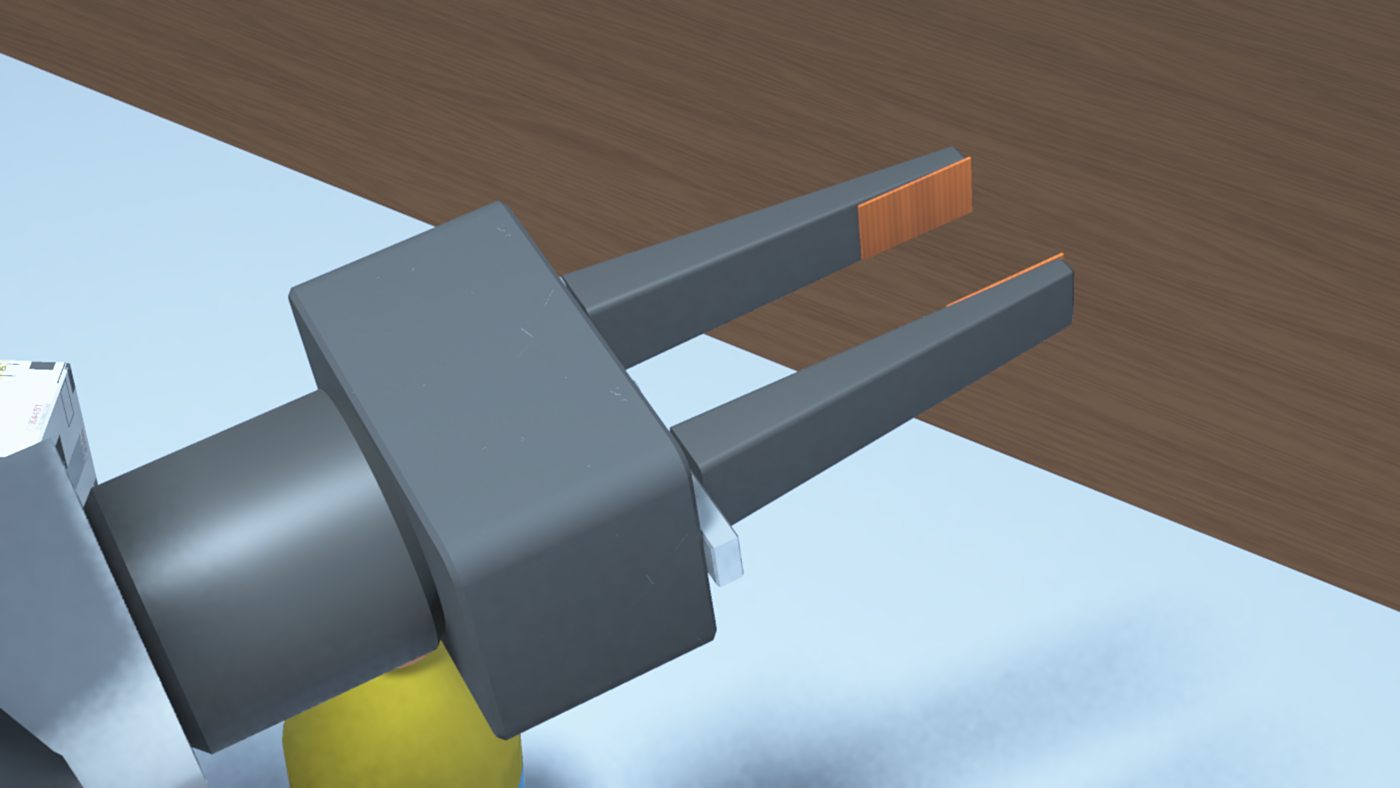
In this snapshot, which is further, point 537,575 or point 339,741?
point 339,741

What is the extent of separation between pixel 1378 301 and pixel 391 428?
1.661m

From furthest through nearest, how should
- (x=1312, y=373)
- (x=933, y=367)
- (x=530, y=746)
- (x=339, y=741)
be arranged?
(x=1312, y=373), (x=530, y=746), (x=339, y=741), (x=933, y=367)

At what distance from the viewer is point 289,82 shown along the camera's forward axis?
2205 mm

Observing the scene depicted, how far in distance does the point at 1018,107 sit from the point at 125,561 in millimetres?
1823

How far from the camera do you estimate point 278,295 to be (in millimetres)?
1011

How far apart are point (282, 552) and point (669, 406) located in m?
0.532

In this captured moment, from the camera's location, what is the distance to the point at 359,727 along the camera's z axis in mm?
642

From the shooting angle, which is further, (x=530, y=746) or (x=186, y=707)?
(x=530, y=746)

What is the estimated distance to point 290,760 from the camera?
660mm

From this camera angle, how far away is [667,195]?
2.079 m

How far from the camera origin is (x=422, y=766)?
64.5 centimetres

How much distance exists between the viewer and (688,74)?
2.219 metres

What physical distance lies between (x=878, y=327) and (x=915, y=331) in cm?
147.8

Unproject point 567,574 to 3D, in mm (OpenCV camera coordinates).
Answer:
(-25, 33, 433)

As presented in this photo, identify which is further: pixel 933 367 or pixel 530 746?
pixel 530 746

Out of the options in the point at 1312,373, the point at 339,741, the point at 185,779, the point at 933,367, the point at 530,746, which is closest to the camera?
the point at 185,779

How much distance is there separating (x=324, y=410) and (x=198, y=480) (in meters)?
0.027

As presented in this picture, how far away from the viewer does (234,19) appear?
2285 millimetres

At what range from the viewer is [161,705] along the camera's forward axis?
41.7 centimetres

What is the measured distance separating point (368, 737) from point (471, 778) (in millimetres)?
32

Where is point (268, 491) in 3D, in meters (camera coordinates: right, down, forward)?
(-0.081, 0.018, 0.437)

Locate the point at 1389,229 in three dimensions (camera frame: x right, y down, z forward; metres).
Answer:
(0.604, -0.144, 2.049)
